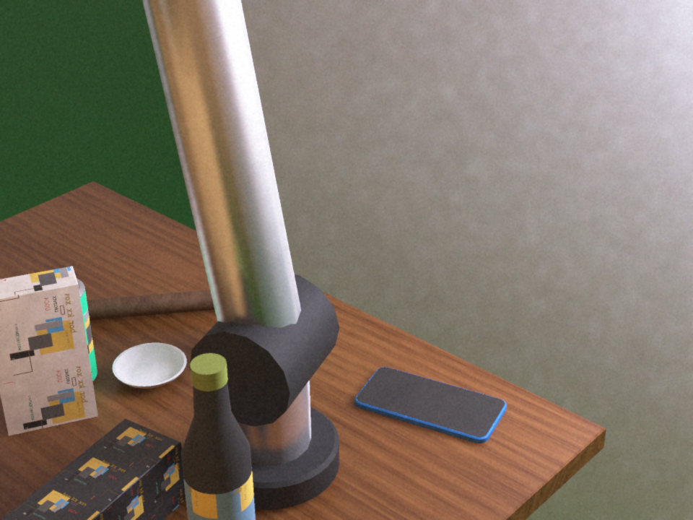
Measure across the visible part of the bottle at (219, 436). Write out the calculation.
Physical size ≈ 5.1 cm
Endpoints: (185, 439), (245, 435)
Size in pixels = sqrt((245 - 185)^2 + (439 - 435)^2) = 60 px
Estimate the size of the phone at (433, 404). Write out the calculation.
Physical size ≈ 15.6 cm
Endpoints: (364, 385), (497, 423)
Size in pixels = sqrt((497 - 364)^2 + (423 - 385)^2) = 138 px
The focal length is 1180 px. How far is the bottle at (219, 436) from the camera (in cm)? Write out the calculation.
Depth = focal length * physical size / size in pixels = 1180 * 5.1 / 60 = 100.3 cm
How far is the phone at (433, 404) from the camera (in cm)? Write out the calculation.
Depth = focal length * physical size / size in pixels = 1180 * 15.6 / 138 = 133.4 cm
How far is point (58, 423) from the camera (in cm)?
127.8
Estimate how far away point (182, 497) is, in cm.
117.1
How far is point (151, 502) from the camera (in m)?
1.12
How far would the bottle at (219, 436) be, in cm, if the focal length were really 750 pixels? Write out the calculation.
Depth = focal length * physical size / size in pixels = 750 * 5.1 / 60 = 63.7 cm
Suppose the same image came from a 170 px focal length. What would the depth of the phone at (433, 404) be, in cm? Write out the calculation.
Depth = focal length * physical size / size in pixels = 170 * 15.6 / 138 = 19.2 cm
